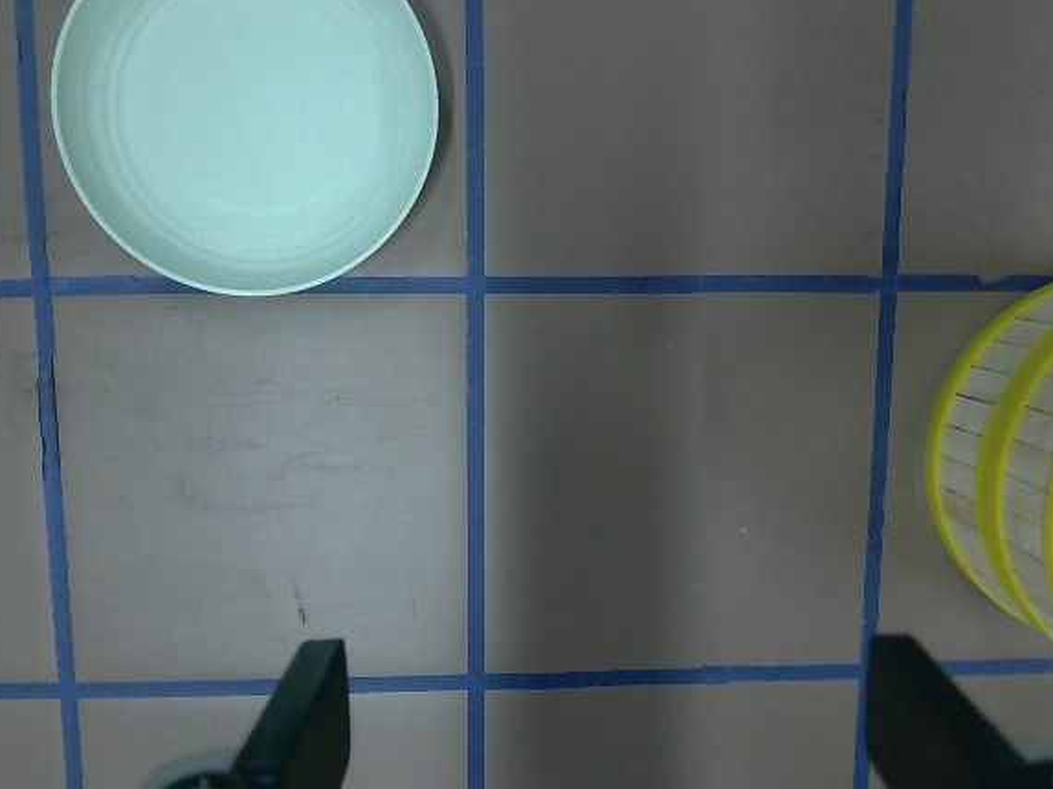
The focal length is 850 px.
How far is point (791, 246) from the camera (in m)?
0.49
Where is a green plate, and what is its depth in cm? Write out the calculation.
Pixel: (246, 81)
Opposite edges: (52, 100), (435, 100)
Size in pixels = 435 - 52 = 383 px
True size ~ 19.9 cm
Depth = focal length * true size / size in pixels = 850 * 19.9 / 383 = 44.2 cm
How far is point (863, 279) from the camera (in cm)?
49.9
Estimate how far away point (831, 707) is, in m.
0.53
